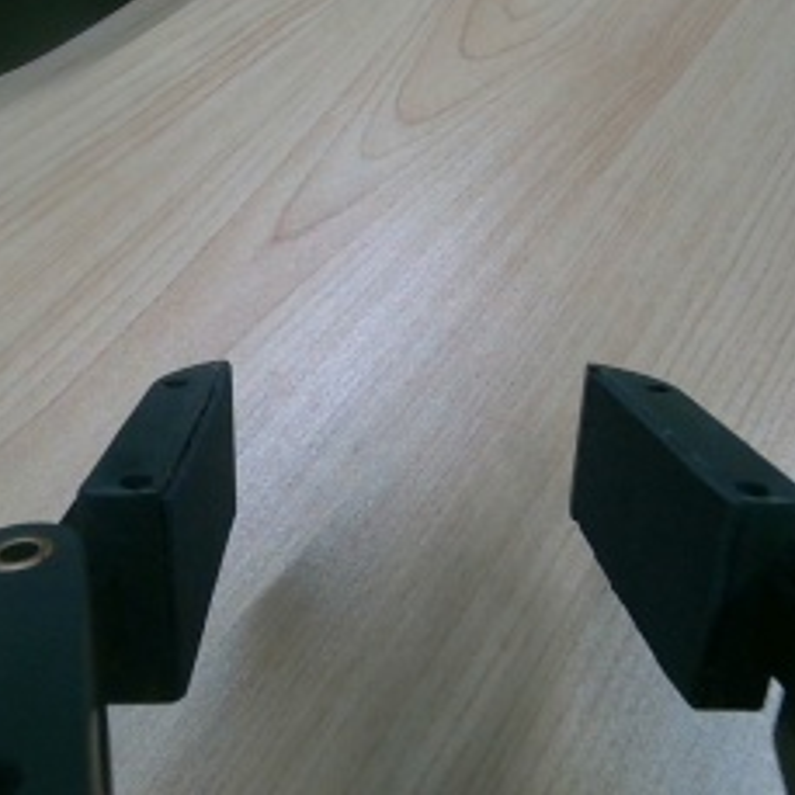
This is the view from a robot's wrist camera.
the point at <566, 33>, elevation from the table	0.0 cm
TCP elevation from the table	1.7 cm
